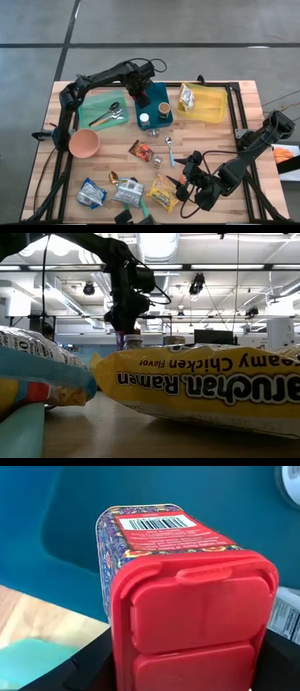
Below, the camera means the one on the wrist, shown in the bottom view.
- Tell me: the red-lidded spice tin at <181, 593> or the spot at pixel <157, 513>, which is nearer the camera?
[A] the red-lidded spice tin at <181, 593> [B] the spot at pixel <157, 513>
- A
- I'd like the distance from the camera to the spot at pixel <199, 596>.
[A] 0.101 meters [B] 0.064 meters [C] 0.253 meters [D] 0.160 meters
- B
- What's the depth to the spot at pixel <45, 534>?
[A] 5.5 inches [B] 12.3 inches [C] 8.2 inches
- C
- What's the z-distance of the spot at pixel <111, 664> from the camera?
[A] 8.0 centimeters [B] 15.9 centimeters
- A
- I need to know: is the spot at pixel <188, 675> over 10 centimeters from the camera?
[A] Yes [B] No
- B
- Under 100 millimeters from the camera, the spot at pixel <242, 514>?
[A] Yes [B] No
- B
